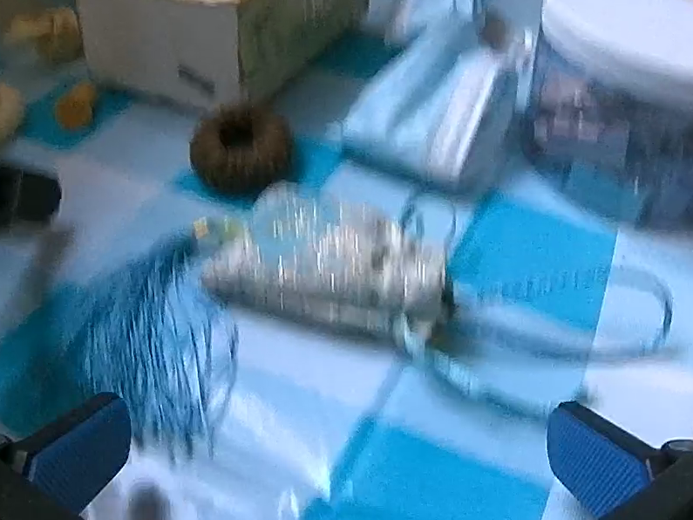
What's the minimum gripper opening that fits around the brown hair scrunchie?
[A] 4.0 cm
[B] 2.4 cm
[A] 4.0 cm
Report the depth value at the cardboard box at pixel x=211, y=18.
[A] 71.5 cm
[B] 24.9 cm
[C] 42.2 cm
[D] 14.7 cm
[B] 24.9 cm
